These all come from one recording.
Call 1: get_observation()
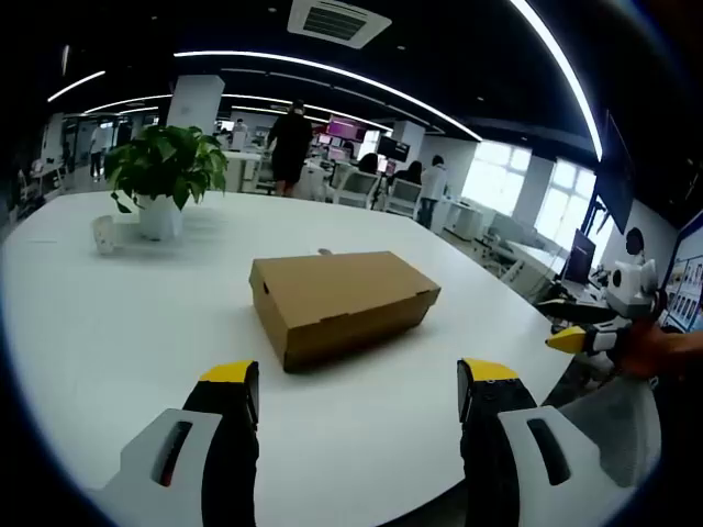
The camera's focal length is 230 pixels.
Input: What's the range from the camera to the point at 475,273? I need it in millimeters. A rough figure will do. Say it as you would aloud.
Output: eight hundred nineteen millimetres
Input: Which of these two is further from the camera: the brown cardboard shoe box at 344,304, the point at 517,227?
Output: the point at 517,227
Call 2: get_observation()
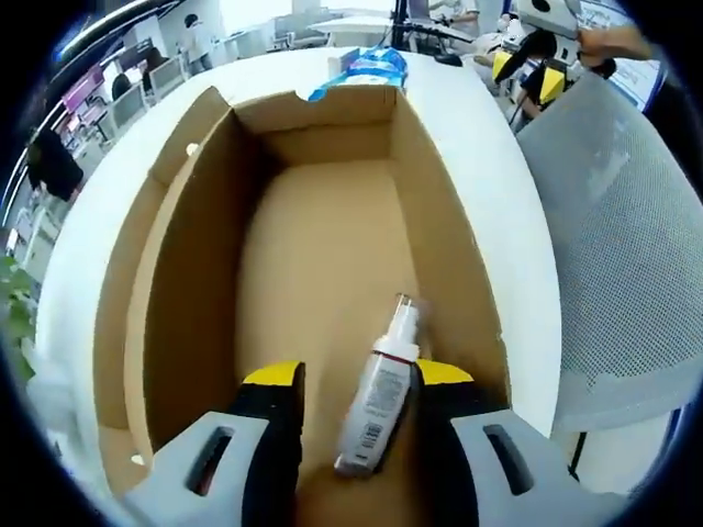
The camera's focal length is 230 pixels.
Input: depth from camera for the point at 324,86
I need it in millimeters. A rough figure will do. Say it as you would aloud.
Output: two hundred seventy-three millimetres
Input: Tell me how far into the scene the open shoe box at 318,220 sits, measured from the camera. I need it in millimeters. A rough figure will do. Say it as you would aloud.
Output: two hundred one millimetres
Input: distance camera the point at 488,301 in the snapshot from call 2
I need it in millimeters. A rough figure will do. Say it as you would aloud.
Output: eighty millimetres
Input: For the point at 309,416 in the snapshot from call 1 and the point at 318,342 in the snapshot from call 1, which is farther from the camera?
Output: the point at 318,342 in the snapshot from call 1
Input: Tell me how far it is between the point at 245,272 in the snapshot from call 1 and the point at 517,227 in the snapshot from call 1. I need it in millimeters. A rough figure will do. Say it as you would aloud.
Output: five thousand one hundred sixty-eight millimetres
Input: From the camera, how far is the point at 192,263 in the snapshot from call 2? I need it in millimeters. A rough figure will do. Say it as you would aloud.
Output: one hundred twenty-one millimetres
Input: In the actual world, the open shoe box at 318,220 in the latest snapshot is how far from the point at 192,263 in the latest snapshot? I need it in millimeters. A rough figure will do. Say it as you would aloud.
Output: one hundred fourteen millimetres
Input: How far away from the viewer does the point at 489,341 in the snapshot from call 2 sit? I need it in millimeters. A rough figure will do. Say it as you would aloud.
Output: seventy-eight millimetres
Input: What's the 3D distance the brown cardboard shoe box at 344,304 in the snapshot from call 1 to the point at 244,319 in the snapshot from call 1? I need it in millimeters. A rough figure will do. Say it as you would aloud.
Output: one hundred seventy-six millimetres
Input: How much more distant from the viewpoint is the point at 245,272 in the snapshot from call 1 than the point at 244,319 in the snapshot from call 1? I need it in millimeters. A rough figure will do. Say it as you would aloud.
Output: one hundred sixteen millimetres
